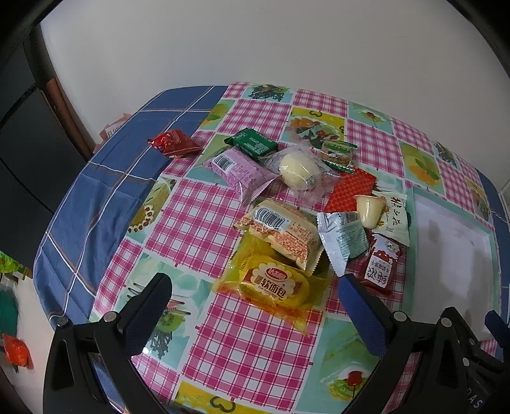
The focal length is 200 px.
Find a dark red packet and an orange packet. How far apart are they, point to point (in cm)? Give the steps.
Dark red packet: pixel (381, 266), depth ≈ 19.0 cm
Orange packet: pixel (280, 232), depth ≈ 20.2 cm
Offset in the image plane ≈ 12.8 cm
Depth offset = 20.2 - 19.0 = 1.2 cm
Distance = √(offset in the image plane² + depth offset²) = √(12.8² + 1.2²) = 12.9 cm
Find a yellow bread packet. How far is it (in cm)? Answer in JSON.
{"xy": [271, 287], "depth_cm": 17.2}
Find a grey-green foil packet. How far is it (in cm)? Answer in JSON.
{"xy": [343, 239], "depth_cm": 18.5}
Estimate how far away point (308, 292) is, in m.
0.172
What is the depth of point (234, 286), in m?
0.184
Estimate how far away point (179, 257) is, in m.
0.236
